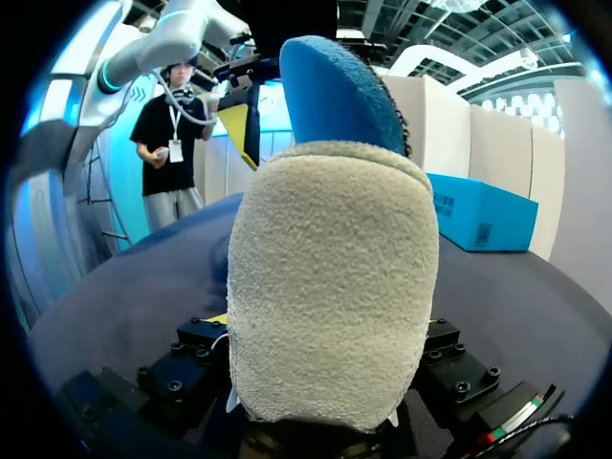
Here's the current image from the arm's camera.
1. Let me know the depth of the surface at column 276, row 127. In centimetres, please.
148.2 centimetres
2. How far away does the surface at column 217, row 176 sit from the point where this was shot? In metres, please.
1.765 metres
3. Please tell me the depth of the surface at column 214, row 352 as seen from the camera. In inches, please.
2.6 inches
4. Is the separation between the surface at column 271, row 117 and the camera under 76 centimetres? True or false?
false
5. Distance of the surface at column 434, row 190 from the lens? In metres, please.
0.445 metres
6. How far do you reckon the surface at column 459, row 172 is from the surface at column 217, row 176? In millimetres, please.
2420 millimetres
